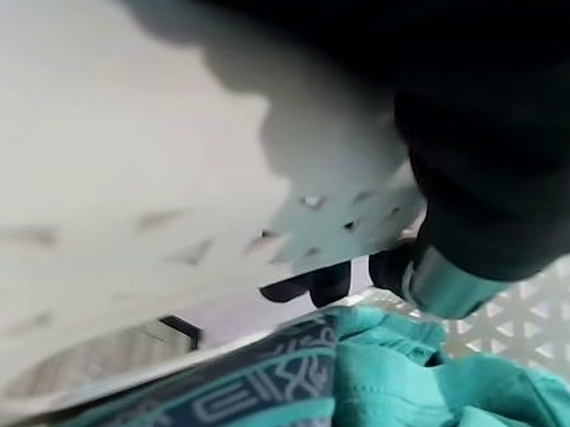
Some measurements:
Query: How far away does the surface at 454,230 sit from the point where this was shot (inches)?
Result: around 3.1 inches
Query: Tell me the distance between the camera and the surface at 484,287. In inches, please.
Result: around 3.4 inches
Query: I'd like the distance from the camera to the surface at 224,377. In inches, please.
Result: around 3.3 inches
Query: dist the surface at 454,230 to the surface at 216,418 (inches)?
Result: around 2.4 inches
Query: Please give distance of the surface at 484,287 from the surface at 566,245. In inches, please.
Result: around 0.9 inches
